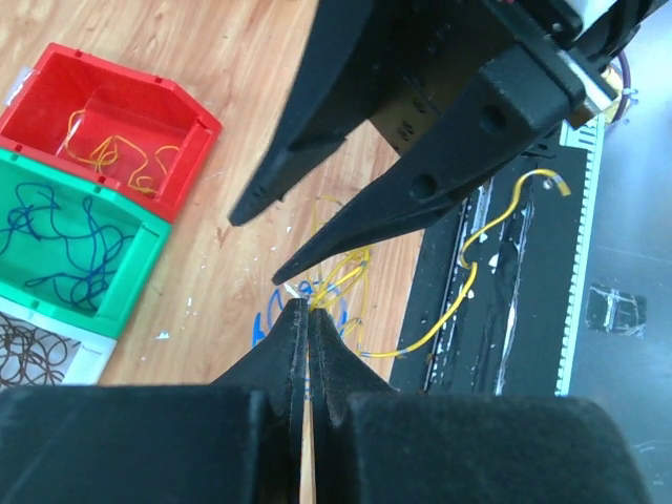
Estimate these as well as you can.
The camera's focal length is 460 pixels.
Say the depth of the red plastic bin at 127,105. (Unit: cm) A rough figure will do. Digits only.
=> 50
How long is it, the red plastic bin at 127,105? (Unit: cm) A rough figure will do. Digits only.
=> 19
